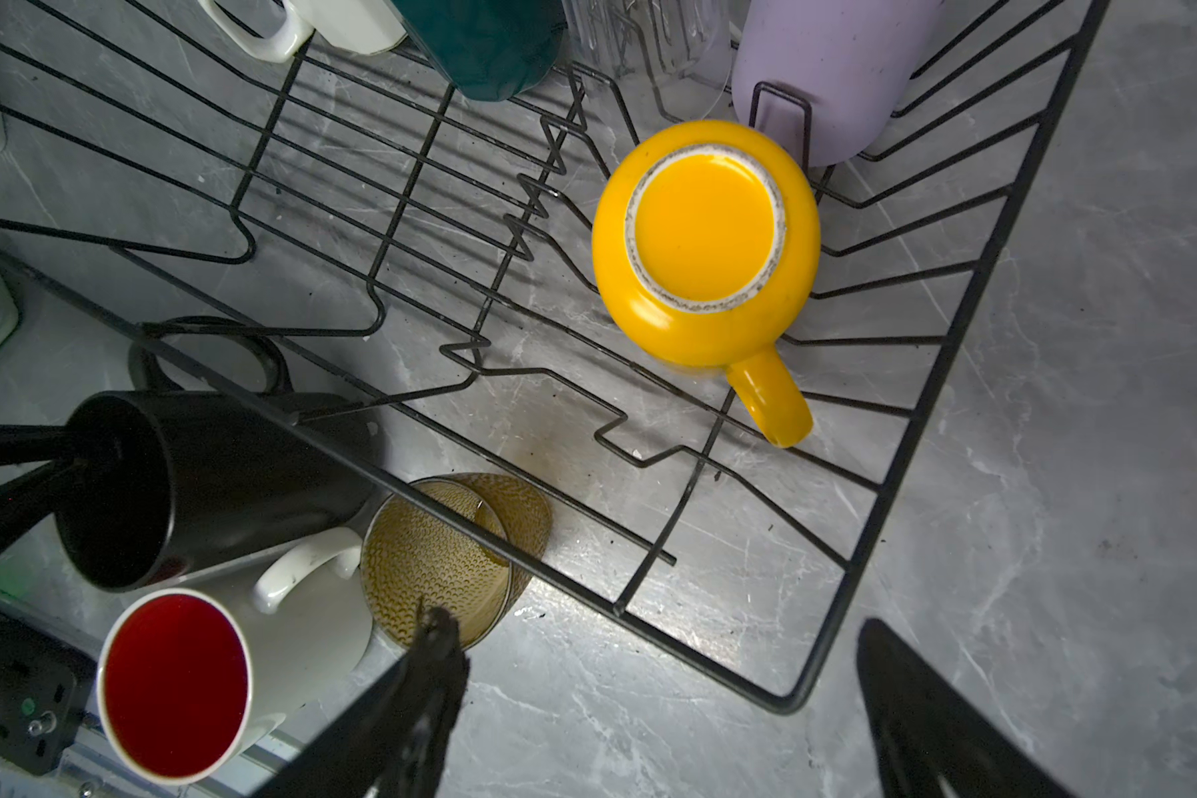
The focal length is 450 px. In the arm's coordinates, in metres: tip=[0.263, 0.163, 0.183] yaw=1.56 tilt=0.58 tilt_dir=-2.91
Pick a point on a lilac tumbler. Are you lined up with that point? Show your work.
Lilac tumbler: at (837, 51)
Going straight down, the gripper lands at: (694, 506)
Offset right in the image ≈ 0.060 m
Offset up in the image ≈ 0.178 m
Image right, in the arm's axes = (cos(yaw), sin(yaw)) = (cos(1.56), sin(1.56)) = (0.011, 1.000)
Image up, in the arm's axes = (-sin(yaw), cos(yaw)) = (-1.000, 0.011)
Move = offset right × image right + offset up × image up = 0.060 × (0.011, 1.000) + 0.178 × (-1.000, 0.011) = (-0.177, 0.062) m
Target = tip + move = (0.263, 0.163) + (-0.177, 0.062) = (0.086, 0.225) m
Length of the move = √((-0.177)² + 0.062²) = 0.188 m
Lined up (within 0.02 m)? 0.188 ≥ 0.02, so no
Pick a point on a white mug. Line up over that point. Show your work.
White mug: at (273, 609)
Going straight down, the gripper lands at: (694, 506)
Offset right in the image ≈ -0.203 m
Offset up in the image ≈ -0.040 m
Image right, in the arm's axes = (cos(yaw), sin(yaw)) = (cos(1.56), sin(1.56)) = (0.011, 1.000)
Image up, in the arm's axes = (-sin(yaw), cos(yaw)) = (-1.000, 0.011)
Move = offset right × image right + offset up × image up = -0.203 × (0.011, 1.000) + (-0.040) × (-1.000, 0.011) = (0.038, -0.203) m
Target = tip + move = (0.263, 0.163) + (0.038, -0.203) = (0.301, -0.040) m
Length of the move = √(0.038² + (-0.203)²) = 0.207 m
Lined up to begin with (within 0.02 m)? 0.207 ≥ 0.02, so no
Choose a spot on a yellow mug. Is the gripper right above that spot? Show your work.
Yellow mug: at (708, 231)
Going straight down, the gripper lands at: (694, 506)
Offset right in the image ≈ 0.012 m
Offset up in the image ≈ 0.101 m
Image right, in the arm's axes = (cos(yaw), sin(yaw)) = (cos(1.56), sin(1.56)) = (0.011, 1.000)
Image up, in the arm's axes = (-sin(yaw), cos(yaw)) = (-1.000, 0.011)
Move = offset right × image right + offset up × image up = 0.012 × (0.011, 1.000) + 0.101 × (-1.000, 0.011) = (-0.101, 0.013) m
Target = tip + move = (0.263, 0.163) + (-0.101, 0.013) = (0.162, 0.176) m
Length of the move = √((-0.101)² + 0.013²) = 0.102 m
Lined up (within 0.02 m)? 0.102 ≥ 0.02, so no
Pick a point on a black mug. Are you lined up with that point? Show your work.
Black mug: at (215, 487)
Going straight down, the gripper lands at: (694, 506)
Offset right in the image ≈ -0.201 m
Offset up in the image ≈ 0.019 m
Image right, in the arm's axes = (cos(yaw), sin(yaw)) = (cos(1.56), sin(1.56)) = (0.011, 1.000)
Image up, in the arm's axes = (-sin(yaw), cos(yaw)) = (-1.000, 0.011)
Move = offset right × image right + offset up × image up = -0.201 × (0.011, 1.000) + 0.019 × (-1.000, 0.011) = (-0.021, -0.201) m
Target = tip + move = (0.263, 0.163) + (-0.021, -0.201) = (0.242, -0.038) m
Length of the move = √((-0.021)² + (-0.201)²) = 0.202 m
Lined up (within 0.02 m)? 0.202 ≥ 0.02, so no
